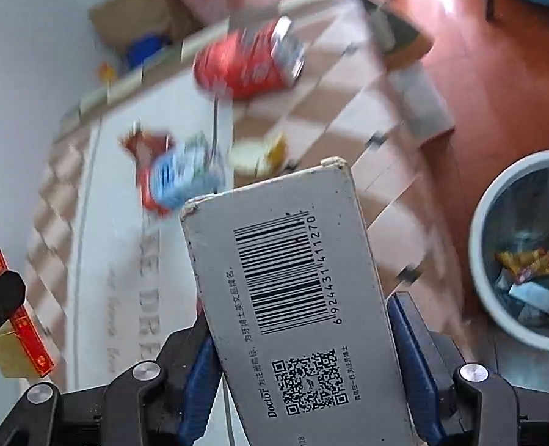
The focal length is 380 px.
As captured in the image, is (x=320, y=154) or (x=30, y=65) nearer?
(x=320, y=154)

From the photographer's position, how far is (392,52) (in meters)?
0.518

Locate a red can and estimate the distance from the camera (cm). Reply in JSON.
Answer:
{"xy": [247, 62], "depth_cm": 34.2}

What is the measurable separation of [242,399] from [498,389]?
0.067 meters

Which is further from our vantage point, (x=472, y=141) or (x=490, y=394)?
(x=472, y=141)

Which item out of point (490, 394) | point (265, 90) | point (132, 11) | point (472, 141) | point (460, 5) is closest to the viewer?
point (490, 394)

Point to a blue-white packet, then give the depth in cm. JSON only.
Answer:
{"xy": [181, 171], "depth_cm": 35.8}

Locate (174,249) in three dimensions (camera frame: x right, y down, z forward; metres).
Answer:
(-0.101, 0.027, 0.370)

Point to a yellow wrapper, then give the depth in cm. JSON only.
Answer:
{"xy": [257, 153], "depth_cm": 35.7}

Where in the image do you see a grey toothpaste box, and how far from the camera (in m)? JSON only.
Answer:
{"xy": [294, 307], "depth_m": 0.095}

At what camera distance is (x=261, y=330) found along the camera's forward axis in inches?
3.78

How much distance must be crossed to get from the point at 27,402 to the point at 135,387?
2.9 cm

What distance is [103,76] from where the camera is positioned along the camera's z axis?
1078 millimetres

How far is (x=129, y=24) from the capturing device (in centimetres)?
105.3

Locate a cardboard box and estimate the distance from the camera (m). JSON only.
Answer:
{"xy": [135, 13], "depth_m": 1.019}

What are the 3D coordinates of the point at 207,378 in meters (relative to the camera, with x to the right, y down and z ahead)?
(-0.018, 0.040, 0.090)

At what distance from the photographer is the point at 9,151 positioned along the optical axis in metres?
0.766

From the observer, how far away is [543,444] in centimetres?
5.9

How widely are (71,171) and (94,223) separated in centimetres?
13.9

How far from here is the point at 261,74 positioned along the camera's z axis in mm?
345

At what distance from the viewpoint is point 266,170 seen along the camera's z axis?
13.54 inches
